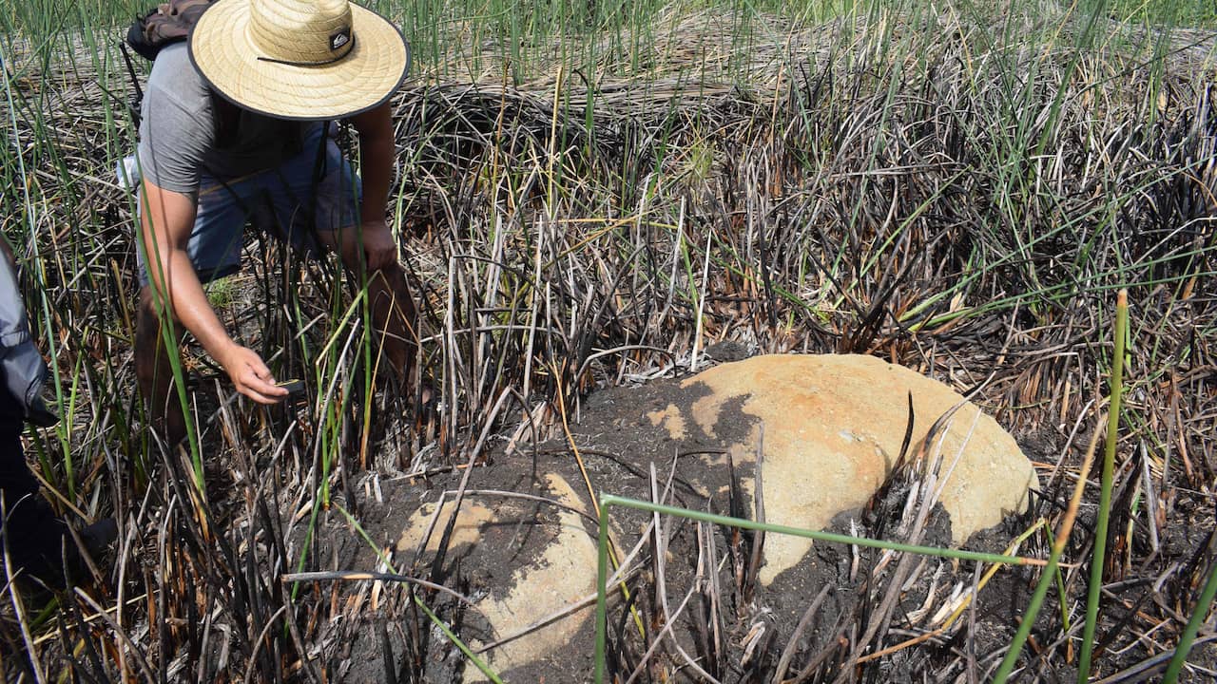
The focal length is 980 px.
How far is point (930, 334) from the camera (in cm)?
229.3
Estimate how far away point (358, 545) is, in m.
1.602
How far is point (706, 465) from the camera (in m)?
1.737
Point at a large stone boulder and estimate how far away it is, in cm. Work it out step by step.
Position in the image: (690, 453)
Endpoints: (403, 560), (992, 419)
Apparent size = √((992 − 403)² + (560 − 419)²) = 606 px
Actual size ≈ 107.3 cm
Depth = focal length × actual size ÷ apparent size = 980 × 107.3 ÷ 606 = 173.5 cm
